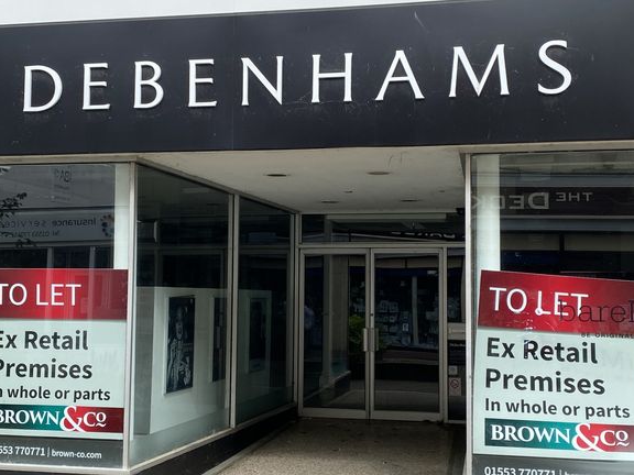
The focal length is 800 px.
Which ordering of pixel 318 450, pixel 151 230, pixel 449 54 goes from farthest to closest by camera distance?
pixel 318 450 > pixel 151 230 > pixel 449 54

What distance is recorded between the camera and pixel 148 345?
235 inches

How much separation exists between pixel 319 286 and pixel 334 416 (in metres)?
1.52

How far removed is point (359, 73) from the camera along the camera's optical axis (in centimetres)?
510

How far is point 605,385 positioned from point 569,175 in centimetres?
135

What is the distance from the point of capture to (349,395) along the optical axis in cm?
939

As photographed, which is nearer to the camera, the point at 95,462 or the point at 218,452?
the point at 95,462

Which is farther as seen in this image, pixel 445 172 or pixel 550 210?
pixel 445 172

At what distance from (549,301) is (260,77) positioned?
235 centimetres

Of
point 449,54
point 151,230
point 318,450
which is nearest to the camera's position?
point 449,54

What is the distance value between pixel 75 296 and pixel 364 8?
2821mm

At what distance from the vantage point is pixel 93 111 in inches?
212

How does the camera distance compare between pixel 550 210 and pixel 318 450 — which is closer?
pixel 550 210

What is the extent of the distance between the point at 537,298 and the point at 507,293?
0.19 m

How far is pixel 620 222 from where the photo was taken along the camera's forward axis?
5.22 m

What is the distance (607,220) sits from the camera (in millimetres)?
5237

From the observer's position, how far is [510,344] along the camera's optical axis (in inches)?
203

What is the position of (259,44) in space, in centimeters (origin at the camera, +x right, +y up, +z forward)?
(-38, 126, 521)

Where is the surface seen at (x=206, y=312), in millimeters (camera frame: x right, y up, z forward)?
(-971, -662, 7003)

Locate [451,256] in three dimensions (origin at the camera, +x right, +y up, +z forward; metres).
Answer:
(1.53, -0.22, 9.12)

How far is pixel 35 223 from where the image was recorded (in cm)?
590

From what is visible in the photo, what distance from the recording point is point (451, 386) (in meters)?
9.05

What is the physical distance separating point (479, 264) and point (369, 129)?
1150 mm
